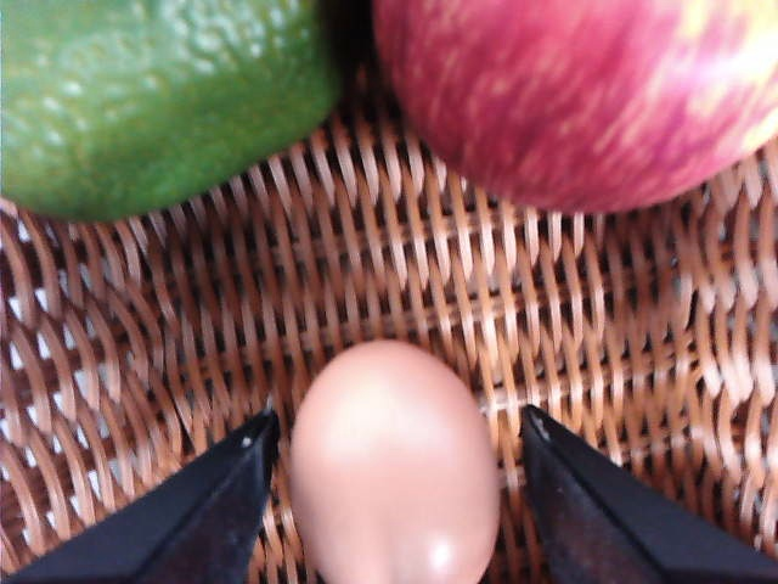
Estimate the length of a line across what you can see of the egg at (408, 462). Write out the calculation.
True span ≈ 4.0 cm
Endpoints: (291, 462), (496, 462)
Span in pixels = 496 - 291 = 205 px
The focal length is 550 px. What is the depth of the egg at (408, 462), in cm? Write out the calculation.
Distance = focal length · true span / span in pixels = 550 · 4.0 / 205 = 10.7 cm
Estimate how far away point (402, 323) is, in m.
0.13
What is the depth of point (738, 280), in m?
0.12
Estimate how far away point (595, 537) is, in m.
0.09
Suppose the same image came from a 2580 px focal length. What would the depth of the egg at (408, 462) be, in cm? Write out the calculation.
Distance = focal length · true span / span in pixels = 2580 · 4.0 / 205 = 50.3 cm
